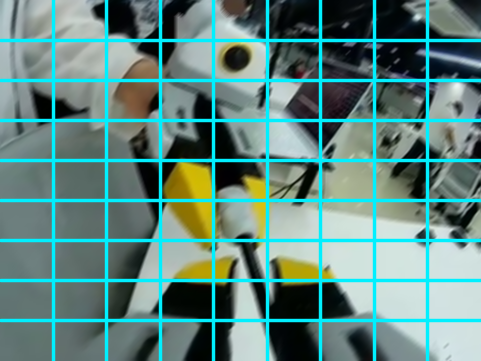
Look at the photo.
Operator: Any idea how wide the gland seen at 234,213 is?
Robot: 0.8 inches
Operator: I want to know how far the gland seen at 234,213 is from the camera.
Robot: 4.7 inches
